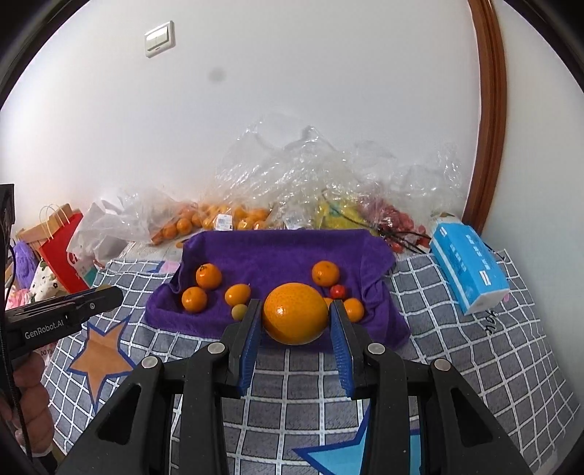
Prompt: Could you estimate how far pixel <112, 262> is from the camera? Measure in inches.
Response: 16.5in

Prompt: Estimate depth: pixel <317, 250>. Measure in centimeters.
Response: 40.6cm

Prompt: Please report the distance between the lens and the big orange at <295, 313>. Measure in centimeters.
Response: 10.6cm

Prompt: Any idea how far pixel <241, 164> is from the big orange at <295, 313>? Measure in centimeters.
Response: 40.8cm

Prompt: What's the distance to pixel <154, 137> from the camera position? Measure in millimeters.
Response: 446mm

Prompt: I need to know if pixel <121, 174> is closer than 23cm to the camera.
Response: no

